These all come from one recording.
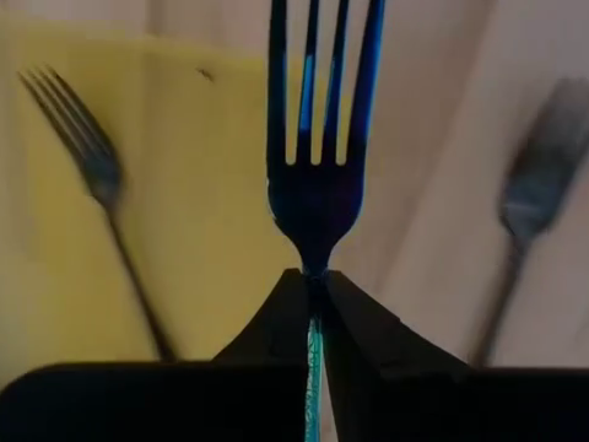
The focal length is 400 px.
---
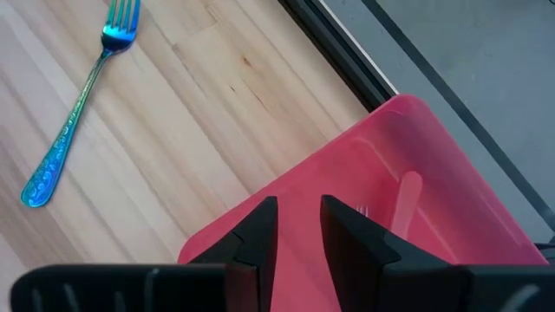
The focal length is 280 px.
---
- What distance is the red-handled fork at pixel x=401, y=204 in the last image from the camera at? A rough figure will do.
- About 9 inches
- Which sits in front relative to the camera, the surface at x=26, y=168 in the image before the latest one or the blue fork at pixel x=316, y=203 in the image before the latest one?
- The blue fork at pixel x=316, y=203 in the image before the latest one
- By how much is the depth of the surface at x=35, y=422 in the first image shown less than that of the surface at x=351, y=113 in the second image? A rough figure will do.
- 9 inches
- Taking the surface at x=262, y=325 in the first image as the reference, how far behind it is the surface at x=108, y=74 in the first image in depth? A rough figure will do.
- About 5 inches
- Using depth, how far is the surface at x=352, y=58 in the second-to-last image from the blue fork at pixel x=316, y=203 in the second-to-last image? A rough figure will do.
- About 4 inches
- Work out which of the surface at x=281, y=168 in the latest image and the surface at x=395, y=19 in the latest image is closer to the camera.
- The surface at x=281, y=168 in the latest image
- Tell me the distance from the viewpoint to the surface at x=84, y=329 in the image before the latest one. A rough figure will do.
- About 10 inches
